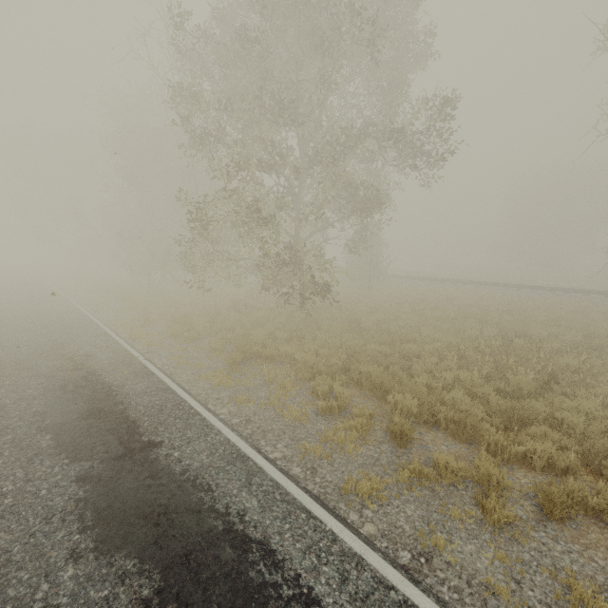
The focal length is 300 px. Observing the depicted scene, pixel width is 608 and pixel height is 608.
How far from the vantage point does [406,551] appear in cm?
383

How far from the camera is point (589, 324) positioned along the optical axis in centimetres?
1500

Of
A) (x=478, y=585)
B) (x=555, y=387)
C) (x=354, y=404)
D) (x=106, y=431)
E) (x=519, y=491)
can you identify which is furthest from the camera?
(x=555, y=387)

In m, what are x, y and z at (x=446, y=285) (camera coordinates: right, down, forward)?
(12.88, -1.68, 27.56)

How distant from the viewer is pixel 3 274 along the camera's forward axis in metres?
34.0

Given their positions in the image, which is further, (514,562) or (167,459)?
(167,459)

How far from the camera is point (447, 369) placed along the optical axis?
909cm

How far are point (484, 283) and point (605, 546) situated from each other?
25.7 meters

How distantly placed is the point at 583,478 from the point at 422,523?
343cm

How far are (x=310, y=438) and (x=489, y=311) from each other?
1514 cm

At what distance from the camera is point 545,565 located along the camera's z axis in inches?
146

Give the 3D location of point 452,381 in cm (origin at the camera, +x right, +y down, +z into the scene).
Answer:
(425, 221, 870)

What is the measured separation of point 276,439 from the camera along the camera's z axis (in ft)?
19.8

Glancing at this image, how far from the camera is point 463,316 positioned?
15.7m

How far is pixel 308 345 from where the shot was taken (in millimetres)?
10875

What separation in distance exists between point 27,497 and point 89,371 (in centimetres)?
484

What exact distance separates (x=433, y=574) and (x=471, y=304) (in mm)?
17738

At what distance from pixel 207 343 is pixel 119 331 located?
452 cm

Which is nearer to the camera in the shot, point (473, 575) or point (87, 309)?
point (473, 575)

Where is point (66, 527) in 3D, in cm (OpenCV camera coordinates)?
(-299, 281, 382)

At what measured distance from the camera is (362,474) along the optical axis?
16.7ft

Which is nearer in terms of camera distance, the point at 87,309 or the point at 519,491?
the point at 519,491

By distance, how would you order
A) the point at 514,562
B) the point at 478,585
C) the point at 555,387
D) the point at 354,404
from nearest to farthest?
the point at 478,585 → the point at 514,562 → the point at 354,404 → the point at 555,387
